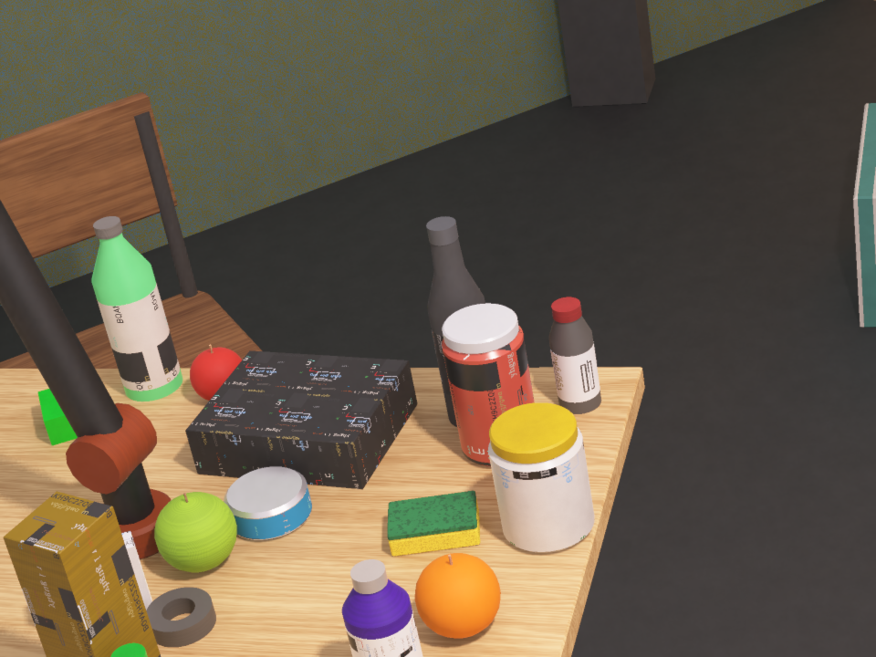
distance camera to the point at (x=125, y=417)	5.7 ft
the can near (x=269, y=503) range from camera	5.8 ft
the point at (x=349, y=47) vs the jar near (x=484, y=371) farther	the point at (x=349, y=47)
